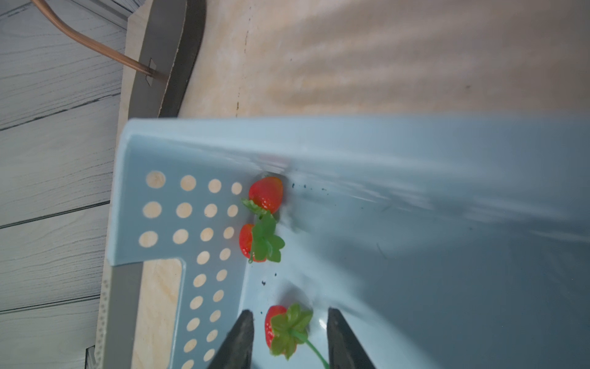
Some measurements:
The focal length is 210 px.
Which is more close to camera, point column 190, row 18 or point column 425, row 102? Point column 425, row 102.
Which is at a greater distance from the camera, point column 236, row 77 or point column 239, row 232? It's point column 236, row 77.
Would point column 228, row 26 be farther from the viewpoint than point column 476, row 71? yes
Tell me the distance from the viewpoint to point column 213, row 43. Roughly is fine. Its depth is about 20 cm.
